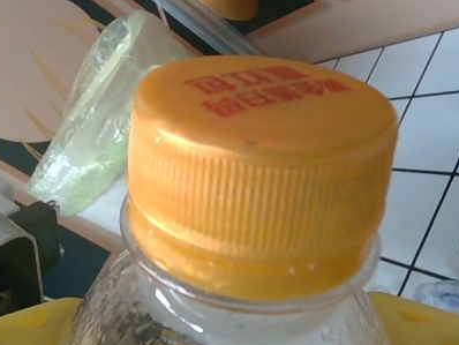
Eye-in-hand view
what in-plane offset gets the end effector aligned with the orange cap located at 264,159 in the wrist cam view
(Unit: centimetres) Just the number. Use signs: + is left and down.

-0.5, -4.6

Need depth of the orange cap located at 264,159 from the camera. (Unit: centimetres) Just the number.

5.6

